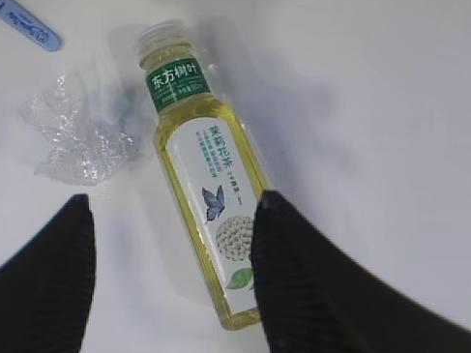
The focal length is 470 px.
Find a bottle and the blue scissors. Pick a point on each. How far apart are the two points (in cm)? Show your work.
Bottle: pixel (202, 183), depth ≈ 29.7 cm
Blue scissors: pixel (0, 1), depth ≈ 39.6 cm
Gap in the image plane ≈ 21.1 cm
Depth gap = 39.6 - 29.7 = 9.9 cm
Distance = √(gap in the image plane² + depth gap²) = √(21.1² + 9.9²) = 23.3 cm
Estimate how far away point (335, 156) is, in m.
0.353
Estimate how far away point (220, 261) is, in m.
0.288
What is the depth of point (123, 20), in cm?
39.0
